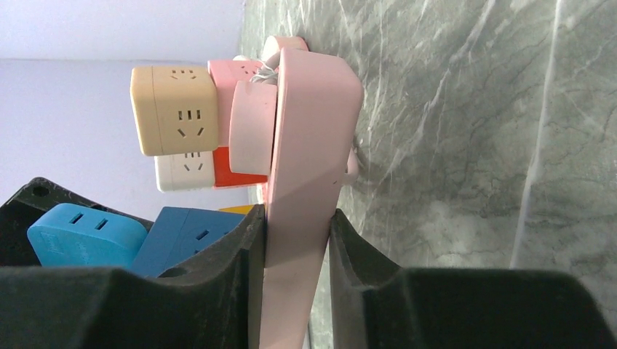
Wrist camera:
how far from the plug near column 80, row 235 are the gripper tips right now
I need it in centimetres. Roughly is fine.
11 centimetres
